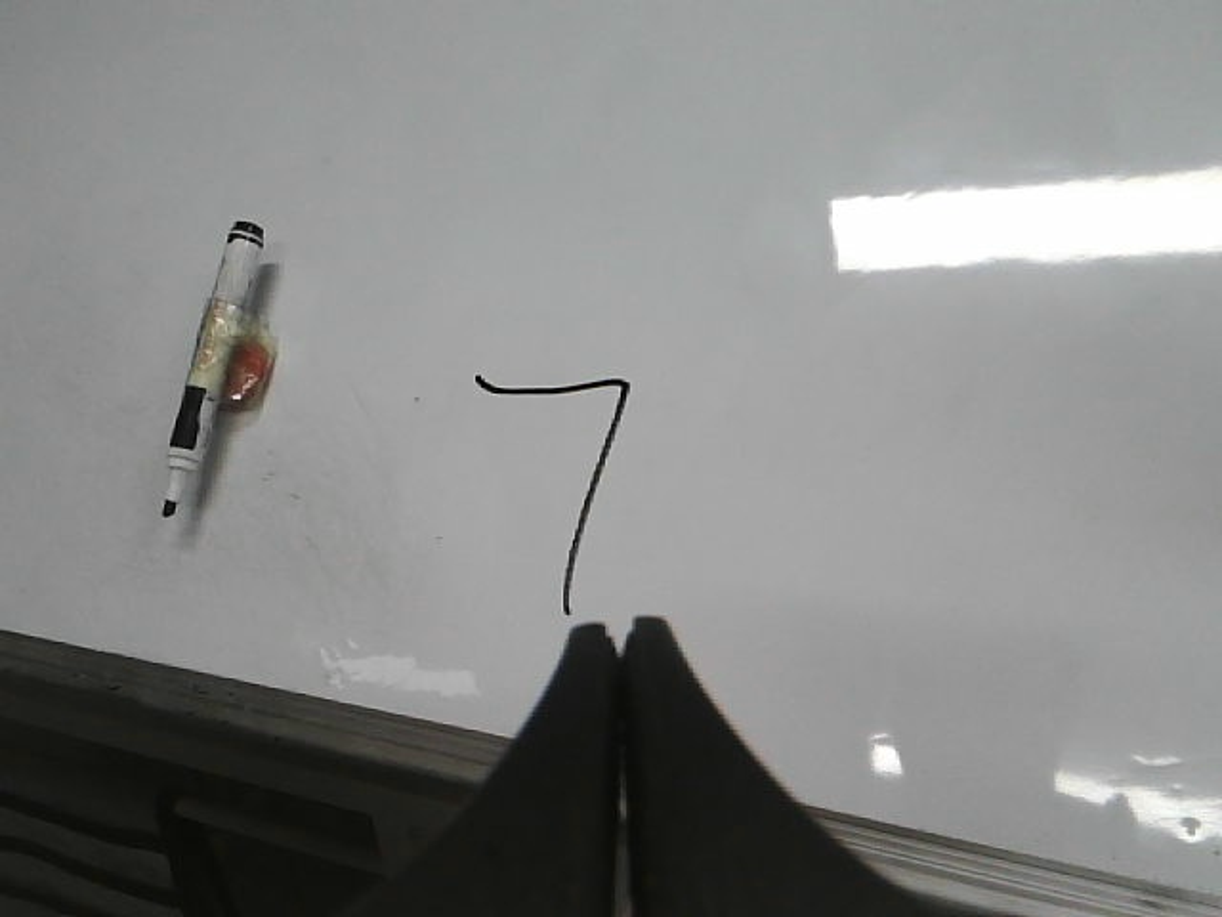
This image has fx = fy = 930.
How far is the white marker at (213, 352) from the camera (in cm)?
41.4
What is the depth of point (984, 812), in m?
0.281
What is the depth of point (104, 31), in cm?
53.9
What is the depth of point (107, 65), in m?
0.530
